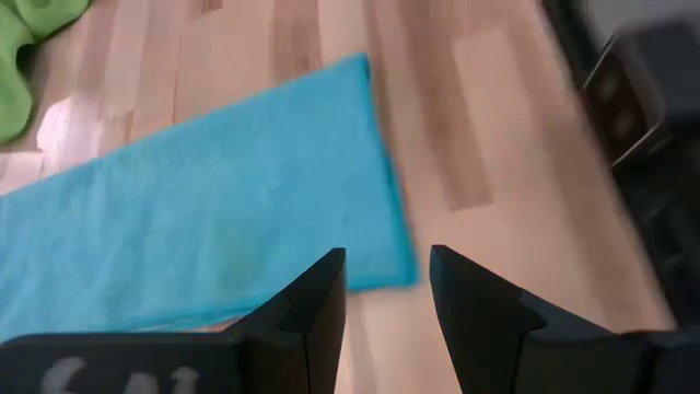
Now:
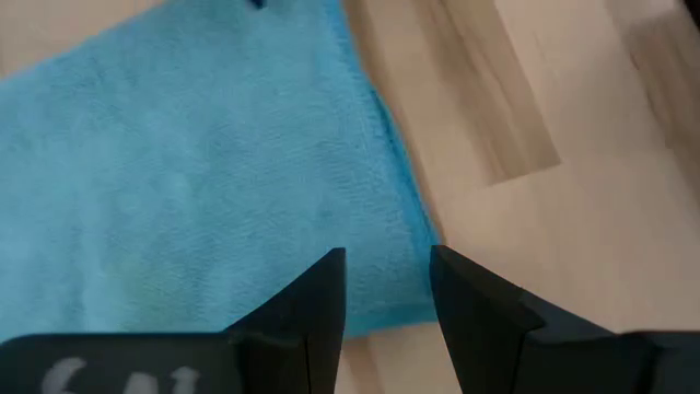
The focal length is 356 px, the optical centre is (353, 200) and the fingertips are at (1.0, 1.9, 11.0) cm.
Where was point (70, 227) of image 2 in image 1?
[199, 214]
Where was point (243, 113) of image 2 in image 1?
[308, 153]
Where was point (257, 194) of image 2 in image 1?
[309, 203]
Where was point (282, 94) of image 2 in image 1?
[332, 144]
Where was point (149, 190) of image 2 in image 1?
[247, 194]
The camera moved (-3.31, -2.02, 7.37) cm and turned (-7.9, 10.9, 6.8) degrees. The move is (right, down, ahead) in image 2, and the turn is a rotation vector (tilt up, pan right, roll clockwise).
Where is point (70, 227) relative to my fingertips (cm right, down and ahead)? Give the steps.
Same point in image 1: (199, 214)
Lens distortion: small
With the camera's turn undone = (199, 214) rotated by (7.9, -10.9, -6.8) degrees = (110, 188)
Parallax in x = 110 - 70 = 40 px
Pixels from centre = 110 - 353 = -243 px
Depth = (focal length × move right - pixels from centre × move ahead) / parallax = (356 × (-3.31) - (-243) × 7.37) / 40 = (-1178.36 - (-1790.91)) / 40 = 612.55 / 40 = 15.3 cm
Right of the camera ≈ -12.4 cm
Down from the camera ≈ 1.1 cm
Offset = (right, down, depth) - fingertips = (-12.4, 1.1, 15.3) - (1.0, 1.9, 11.0) = (-13.4, -0.8, 4.3) cm
If I closed now, would that point be between the fingertips? no
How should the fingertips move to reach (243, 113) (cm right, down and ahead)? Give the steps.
Same point in image 1: (308, 153)
Lens distortion: small
With the camera's turn undone = (308, 153) rotated by (7.9, -10.9, -6.8) degrees = (225, 109)
Parallax in x = 225 - 243 = -18 px
Pixels from centre = 225 - 353 = -128 px
Depth = (focal length × move right - pixels from centre × move ahead) / parallax = (356 × (-3.31) - (-128) × 7.37) / (-18) = (-1178.36 - (-943.36)) / (-18) = -235 / (-18) = 13.1 cm
Right of the camera = (x - centre x) × depth / focal length = (243 - 353) × 13.1 / 356 = -4.0 cm
Down from the camera = (y - centre y) × depth / focal length = (113 - 200) × 13.1 / 356 = -3.2 cm
Offset = (right, down, depth) - fingertips = (-4.0, -3.2, 13.1) - (1.0, 1.9, 11.0) = (-5.0, -5.1, 2.1) cm
If I closed now, would that point be between the fingertips? no
